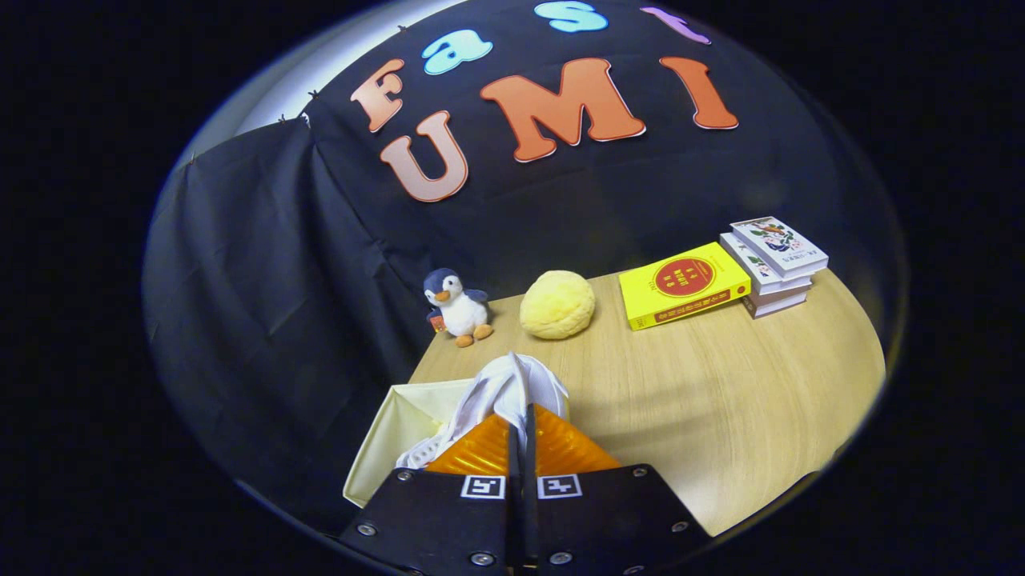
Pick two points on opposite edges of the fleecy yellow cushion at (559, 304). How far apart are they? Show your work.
Physical size ~ 14.9 cm
Edge pixels: (520, 304), (594, 304)
Size in pixels = 594 - 520 = 74 px
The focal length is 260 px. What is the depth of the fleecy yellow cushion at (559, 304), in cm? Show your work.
Distance from the camera = focal length * physical size / size in pixels = 260 * 14.9 / 74 = 52.4 cm
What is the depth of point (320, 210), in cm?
74.8
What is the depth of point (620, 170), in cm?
55.4
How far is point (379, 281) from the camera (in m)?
0.94
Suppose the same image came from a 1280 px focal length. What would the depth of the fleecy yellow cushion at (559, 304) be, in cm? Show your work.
Distance from the camera = focal length * physical size / size in pixels = 1280 * 14.9 / 74 = 257.7 cm
